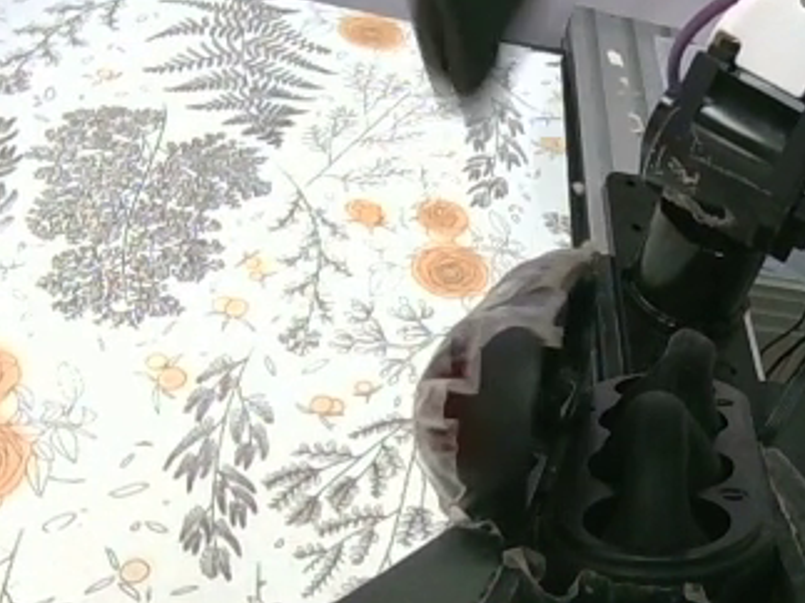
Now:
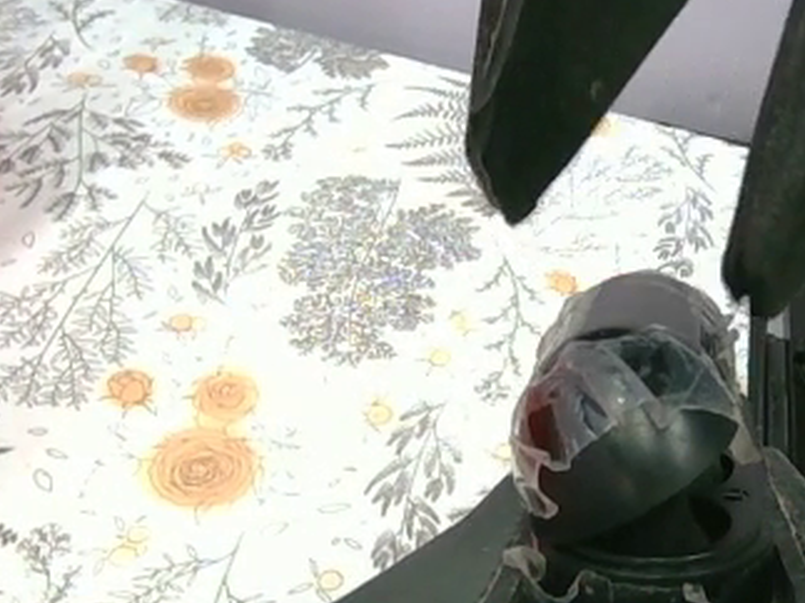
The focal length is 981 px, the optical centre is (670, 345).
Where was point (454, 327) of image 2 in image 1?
[249, 272]
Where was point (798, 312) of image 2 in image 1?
[622, 227]
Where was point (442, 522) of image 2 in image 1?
[258, 490]
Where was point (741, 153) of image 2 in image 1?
[548, 59]
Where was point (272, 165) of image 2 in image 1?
[5, 99]
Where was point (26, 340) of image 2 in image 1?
out of view
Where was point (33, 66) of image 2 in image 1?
out of view
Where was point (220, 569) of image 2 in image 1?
out of view
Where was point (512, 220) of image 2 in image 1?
moved
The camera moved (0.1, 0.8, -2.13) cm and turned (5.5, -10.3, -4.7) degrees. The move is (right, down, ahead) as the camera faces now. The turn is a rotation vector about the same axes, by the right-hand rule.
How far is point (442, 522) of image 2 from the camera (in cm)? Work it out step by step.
Same point in image 1: (258, 490)
Lens distortion: small
Corrected for the turn = (258, 490) rotated by (-5.5, 10.3, 4.7) degrees = (434, 551)
Shift in y = 551 - 522 = 29 px
Pixels from centre = 551 - 345 = 206 px
Depth = (focal length · move down - pixels from centre · move ahead) / shift = (981 · 0.8 - 206 · (-2.13)) / 29 = (784.8 - (-438.78)) / 29 = 1223.58 / 29 = 42.2 cm
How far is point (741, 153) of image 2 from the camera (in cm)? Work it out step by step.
Same point in image 1: (548, 59)
Lens distortion: small
Corrected for the turn = (548, 59) rotated by (-5.5, 10.3, 4.7) degrees = (745, 158)
Shift in y = 158 - 153 = 5 px, too small to triangulate
Depth ≈ 69.8 cm
